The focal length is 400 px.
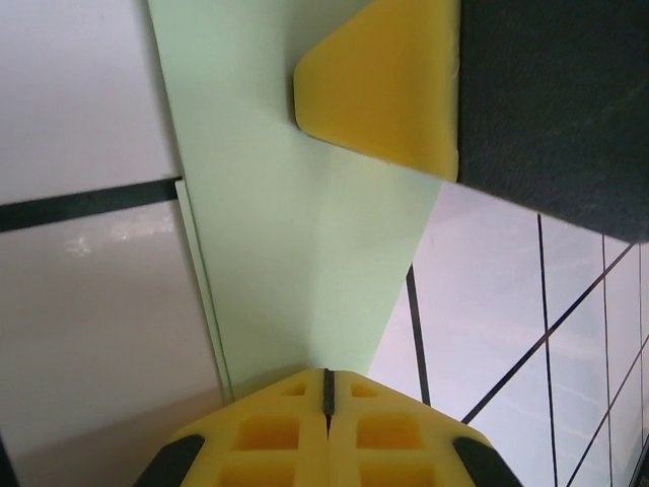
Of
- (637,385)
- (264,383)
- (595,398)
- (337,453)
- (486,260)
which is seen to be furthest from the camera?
(637,385)

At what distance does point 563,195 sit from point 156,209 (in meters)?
0.068

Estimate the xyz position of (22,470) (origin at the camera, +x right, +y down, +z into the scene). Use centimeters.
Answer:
(-4.5, 3.4, 6.0)

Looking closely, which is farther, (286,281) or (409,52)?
(286,281)

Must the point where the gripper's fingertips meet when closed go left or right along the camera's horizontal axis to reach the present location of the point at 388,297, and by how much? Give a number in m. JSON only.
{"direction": "right", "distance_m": 0.018}

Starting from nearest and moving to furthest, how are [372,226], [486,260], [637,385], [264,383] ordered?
[264,383], [372,226], [486,260], [637,385]

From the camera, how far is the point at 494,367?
6.32 inches

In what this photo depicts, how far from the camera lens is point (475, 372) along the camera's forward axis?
0.151m

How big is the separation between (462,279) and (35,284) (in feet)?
0.407

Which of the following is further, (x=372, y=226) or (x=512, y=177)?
(x=372, y=226)

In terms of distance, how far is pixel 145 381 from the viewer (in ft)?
0.234

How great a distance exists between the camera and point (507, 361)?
0.554ft

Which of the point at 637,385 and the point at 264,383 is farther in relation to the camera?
the point at 637,385

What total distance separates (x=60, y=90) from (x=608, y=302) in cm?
31.9

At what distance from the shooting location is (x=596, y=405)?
25.9 cm

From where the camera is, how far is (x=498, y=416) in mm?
165

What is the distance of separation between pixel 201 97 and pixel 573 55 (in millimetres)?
63

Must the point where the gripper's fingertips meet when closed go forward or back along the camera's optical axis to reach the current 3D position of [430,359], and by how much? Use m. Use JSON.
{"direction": "forward", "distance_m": 0.037}

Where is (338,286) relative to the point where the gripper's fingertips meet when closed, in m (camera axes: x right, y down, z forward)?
(0.003, -0.024, 0.008)

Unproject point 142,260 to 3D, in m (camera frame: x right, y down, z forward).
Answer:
(-0.032, 0.003, 0.070)

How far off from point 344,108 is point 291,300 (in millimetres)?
43

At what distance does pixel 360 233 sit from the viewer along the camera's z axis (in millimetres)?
106

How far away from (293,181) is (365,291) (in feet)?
0.121

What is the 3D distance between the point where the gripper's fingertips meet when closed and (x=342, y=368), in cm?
1.1

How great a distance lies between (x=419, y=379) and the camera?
0.127 metres

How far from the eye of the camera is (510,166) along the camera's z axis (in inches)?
2.50

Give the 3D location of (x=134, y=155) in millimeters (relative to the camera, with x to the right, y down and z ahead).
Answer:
(-32, -16, 69)
